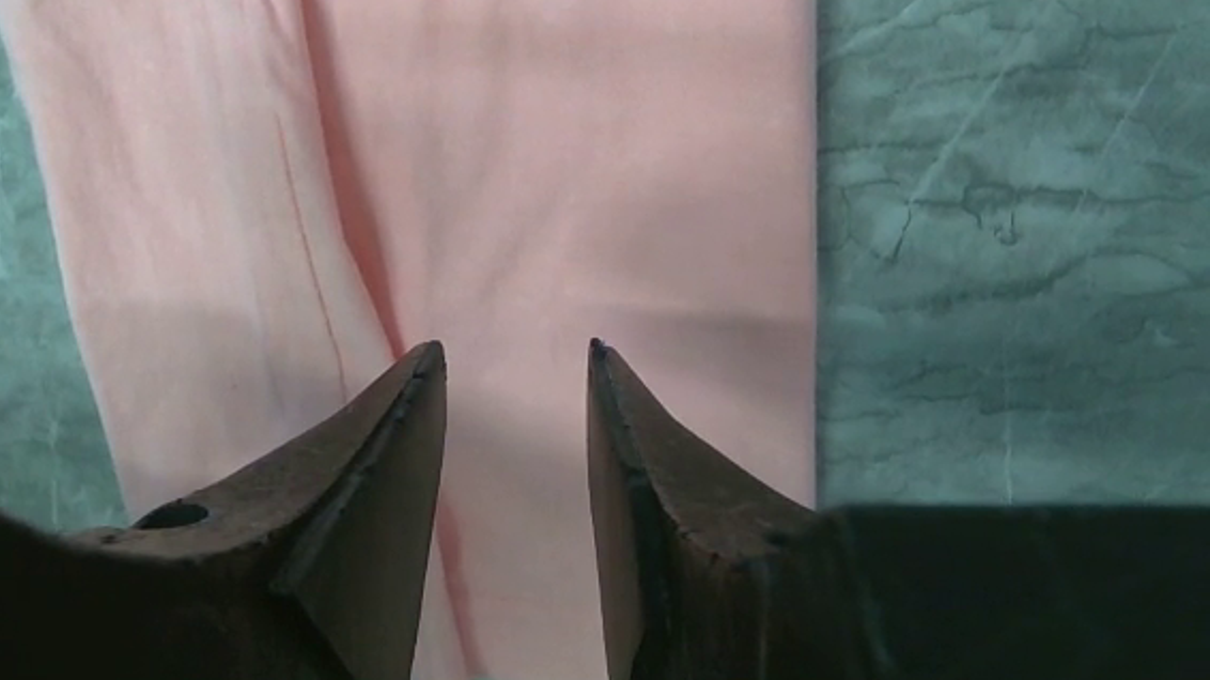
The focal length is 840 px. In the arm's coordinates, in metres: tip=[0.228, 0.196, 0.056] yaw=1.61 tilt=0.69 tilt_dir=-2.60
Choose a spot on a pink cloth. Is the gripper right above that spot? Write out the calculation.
Pink cloth: at (405, 48)
Spot straight below the gripper: (596, 290)
Gap right in the image: about -0.046 m
Gap up in the image: about 0.054 m
Image right, in the arm's axes = (cos(yaw), sin(yaw)) = (cos(1.61), sin(1.61)) = (-0.039, 0.999)
Image up, in the arm's axes = (-sin(yaw), cos(yaw)) = (-0.999, -0.039)
Move = gap right * image right + gap up * image up = -0.046 * (-0.039, 0.999) + 0.054 * (-0.999, -0.039) = (-0.052, -0.048) m
Goal = tip + move = (0.228, 0.196) + (-0.052, -0.048) = (0.176, 0.148) m
Length of the move = sqrt((-0.052)^2 + (-0.048)^2) = 0.071 m
Lined up (within 0.02 m)? 0.071 >= 0.02, so no
